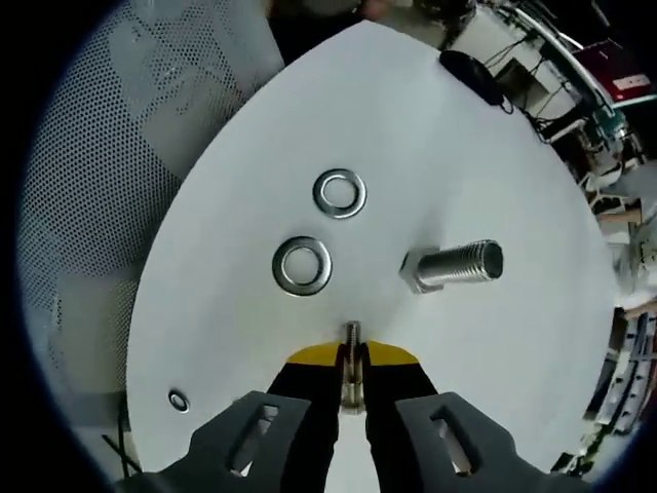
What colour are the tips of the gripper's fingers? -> The fingertips are yellow.
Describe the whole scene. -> A gripper with two dark fingers holds a small bolt above a white tabletop, where a larger bolt and several metal washers are lying. A black computer mouse sits near the table's far edge. Around the table are a perforated grey surface on one side and a cluttered room on the other.
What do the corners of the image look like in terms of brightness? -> The corners are very dark, almost black.
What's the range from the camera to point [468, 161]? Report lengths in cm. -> 17.3
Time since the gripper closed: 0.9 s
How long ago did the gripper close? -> 0.9 seconds ago
